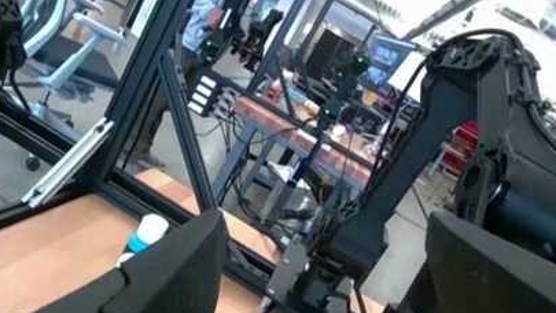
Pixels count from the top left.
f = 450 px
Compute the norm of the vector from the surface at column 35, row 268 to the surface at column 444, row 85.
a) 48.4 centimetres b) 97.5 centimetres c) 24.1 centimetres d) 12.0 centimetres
a

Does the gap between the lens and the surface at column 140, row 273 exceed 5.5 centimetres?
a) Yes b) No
a

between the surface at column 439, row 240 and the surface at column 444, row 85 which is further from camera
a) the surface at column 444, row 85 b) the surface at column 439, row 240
a

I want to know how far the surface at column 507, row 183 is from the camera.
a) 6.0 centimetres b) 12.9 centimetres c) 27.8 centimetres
c

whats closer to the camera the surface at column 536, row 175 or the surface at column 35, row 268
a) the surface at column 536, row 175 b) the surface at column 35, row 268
a

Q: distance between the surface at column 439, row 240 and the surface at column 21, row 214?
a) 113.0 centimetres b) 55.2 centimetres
b

